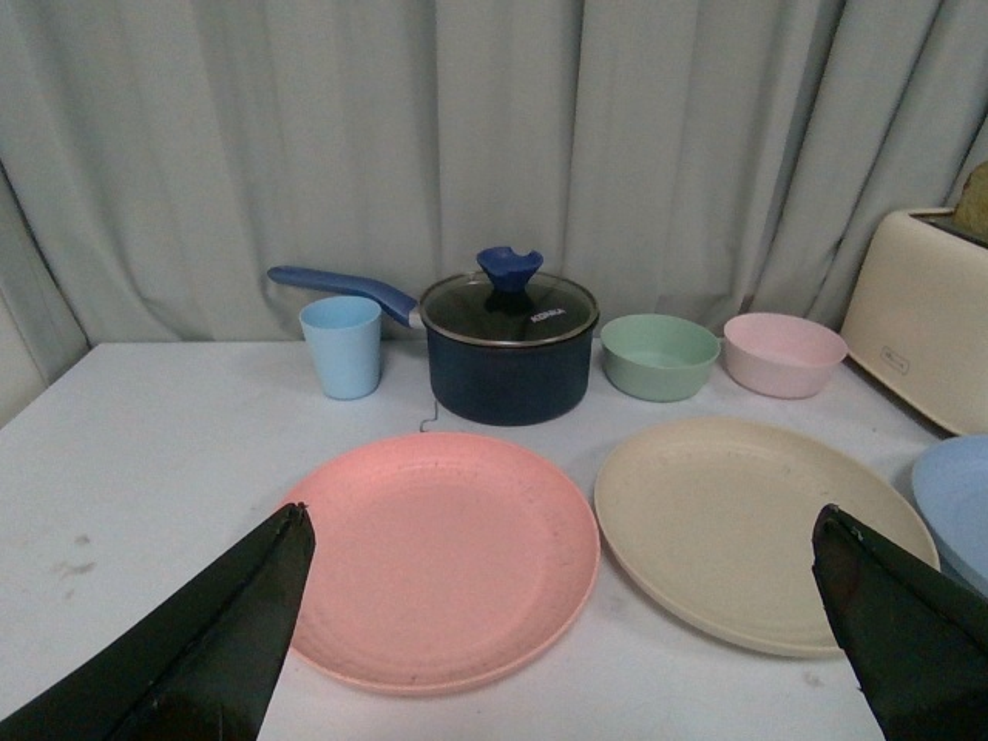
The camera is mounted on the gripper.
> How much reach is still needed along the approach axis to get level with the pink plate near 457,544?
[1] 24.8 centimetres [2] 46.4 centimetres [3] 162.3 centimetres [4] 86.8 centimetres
1
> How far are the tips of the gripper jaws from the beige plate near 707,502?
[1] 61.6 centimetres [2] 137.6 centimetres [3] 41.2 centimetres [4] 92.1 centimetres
3
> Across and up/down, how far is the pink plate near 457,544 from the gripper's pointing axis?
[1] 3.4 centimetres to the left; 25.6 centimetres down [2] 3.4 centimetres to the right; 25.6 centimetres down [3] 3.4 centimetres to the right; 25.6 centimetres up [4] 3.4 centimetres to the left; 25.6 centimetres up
1
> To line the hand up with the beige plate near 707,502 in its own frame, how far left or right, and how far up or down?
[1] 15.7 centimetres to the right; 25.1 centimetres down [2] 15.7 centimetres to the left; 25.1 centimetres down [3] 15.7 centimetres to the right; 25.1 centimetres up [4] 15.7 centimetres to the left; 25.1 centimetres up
1
